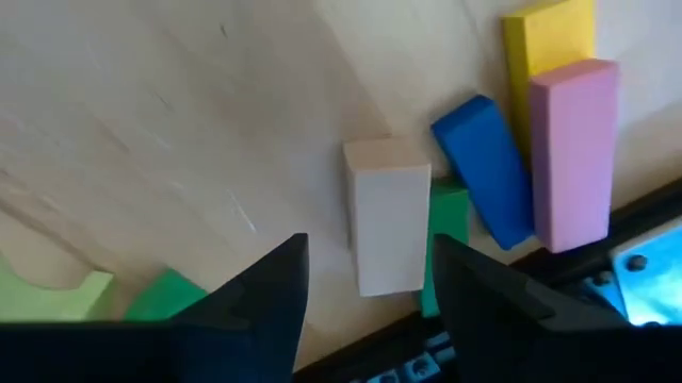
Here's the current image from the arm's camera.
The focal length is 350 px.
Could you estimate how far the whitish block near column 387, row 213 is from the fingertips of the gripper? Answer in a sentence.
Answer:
The gap from the gripper tips to the whitish block near column 387, row 213 is around 30 millimeters.
